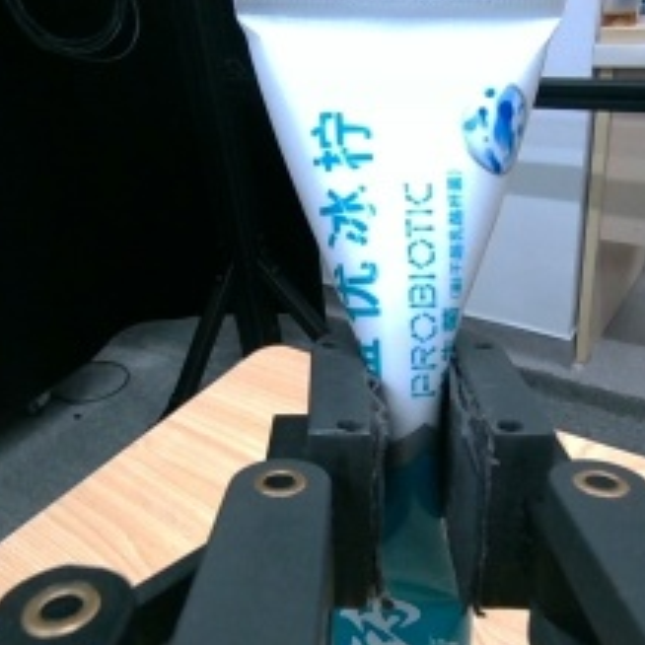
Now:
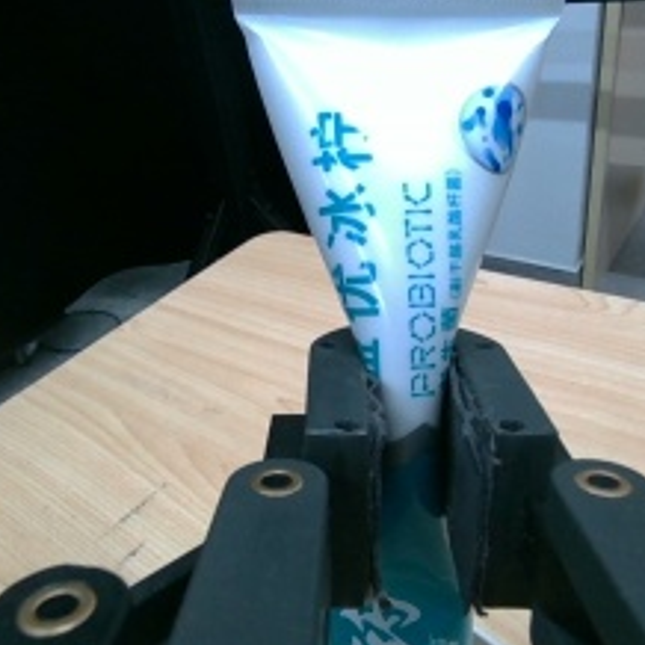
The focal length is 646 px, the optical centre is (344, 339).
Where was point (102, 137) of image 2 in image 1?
[119, 202]
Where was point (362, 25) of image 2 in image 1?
moved
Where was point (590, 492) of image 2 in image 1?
on the gripper
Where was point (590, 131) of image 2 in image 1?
[582, 210]
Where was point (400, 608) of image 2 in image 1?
moved
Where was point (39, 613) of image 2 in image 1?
on the gripper
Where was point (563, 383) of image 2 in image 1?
hidden
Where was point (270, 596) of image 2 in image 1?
on the gripper
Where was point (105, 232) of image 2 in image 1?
[118, 289]
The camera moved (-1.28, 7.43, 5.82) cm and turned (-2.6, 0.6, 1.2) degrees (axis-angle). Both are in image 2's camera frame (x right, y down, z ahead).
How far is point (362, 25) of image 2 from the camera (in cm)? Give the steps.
In image 1: it moved, so can't triangulate
Depth ≈ 7.5 cm
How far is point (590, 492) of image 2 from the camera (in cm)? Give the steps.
In image 1: it moves with the camera, so can't triangulate
Depth ≈ 6.8 cm
